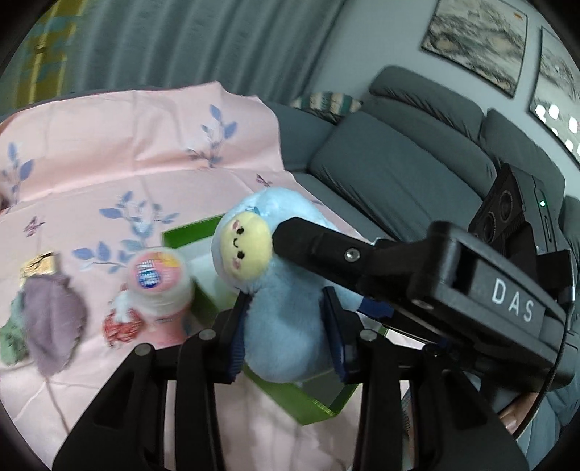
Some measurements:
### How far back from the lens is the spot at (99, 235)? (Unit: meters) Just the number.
0.267

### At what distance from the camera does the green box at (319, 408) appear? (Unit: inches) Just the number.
5.7

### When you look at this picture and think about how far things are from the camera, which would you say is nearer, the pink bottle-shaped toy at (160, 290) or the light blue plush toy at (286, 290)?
light blue plush toy

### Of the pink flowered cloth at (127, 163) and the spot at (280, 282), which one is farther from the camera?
pink flowered cloth at (127, 163)

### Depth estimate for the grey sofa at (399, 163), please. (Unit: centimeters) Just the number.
69.9

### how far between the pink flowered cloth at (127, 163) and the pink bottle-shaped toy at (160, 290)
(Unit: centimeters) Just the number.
46.3

